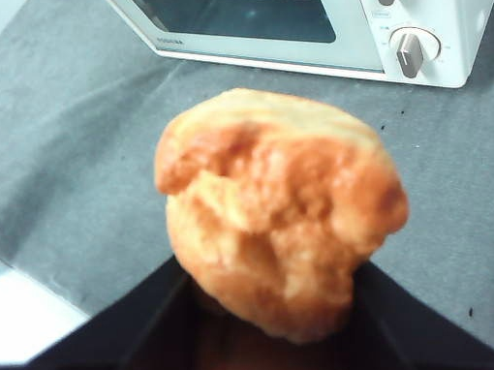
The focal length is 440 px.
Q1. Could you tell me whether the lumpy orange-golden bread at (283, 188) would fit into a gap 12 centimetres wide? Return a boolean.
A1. true

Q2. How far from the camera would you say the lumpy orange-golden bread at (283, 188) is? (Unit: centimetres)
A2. about 7.8 centimetres

